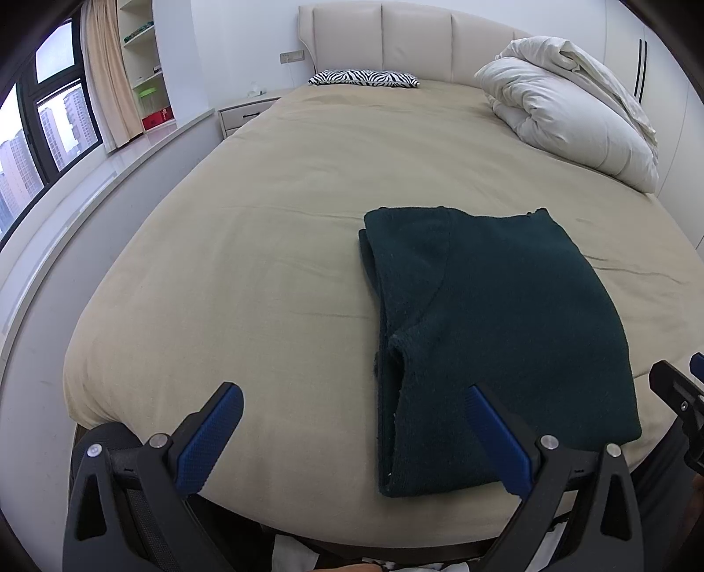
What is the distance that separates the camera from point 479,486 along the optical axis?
0.132 metres

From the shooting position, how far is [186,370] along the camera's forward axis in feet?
0.607

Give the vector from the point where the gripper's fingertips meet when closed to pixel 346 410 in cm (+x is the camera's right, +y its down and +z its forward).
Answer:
(-0.4, 3.5, 4.0)

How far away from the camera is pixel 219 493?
0.430ft

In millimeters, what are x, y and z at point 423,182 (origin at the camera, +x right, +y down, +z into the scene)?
(101, -173, 348)

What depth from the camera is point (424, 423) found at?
0.149m

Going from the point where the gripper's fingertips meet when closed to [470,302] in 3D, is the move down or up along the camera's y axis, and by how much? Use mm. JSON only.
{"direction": "up", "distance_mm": 36}

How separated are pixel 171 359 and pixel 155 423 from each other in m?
0.058

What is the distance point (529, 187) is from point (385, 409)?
0.449 m

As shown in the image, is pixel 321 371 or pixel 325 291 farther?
pixel 325 291

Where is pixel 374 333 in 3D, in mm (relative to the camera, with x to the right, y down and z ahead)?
(17, 22, 205)

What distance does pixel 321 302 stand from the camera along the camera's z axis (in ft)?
0.732

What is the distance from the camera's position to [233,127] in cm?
139.7

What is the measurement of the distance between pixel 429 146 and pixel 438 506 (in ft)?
1.773

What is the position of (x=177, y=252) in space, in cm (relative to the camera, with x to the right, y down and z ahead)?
(-21.0, -6.2, 27.3)

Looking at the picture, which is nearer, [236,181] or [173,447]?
[173,447]

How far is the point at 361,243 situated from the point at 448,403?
16.9cm

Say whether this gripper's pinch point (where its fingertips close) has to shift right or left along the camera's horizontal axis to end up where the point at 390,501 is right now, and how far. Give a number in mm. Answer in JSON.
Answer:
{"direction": "right", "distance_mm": 23}

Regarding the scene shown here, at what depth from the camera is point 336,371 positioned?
18.7 centimetres

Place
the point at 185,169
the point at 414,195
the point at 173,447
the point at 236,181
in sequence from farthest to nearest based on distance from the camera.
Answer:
the point at 185,169 > the point at 236,181 > the point at 414,195 > the point at 173,447

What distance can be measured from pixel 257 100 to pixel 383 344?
1821mm

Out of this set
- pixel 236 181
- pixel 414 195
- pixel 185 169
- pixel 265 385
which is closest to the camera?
pixel 265 385

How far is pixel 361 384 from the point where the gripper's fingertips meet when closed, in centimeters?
5.5

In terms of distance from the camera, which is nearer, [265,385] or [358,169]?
[265,385]

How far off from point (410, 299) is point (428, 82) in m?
1.704

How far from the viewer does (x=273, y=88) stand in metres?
1.430

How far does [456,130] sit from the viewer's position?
0.533 meters
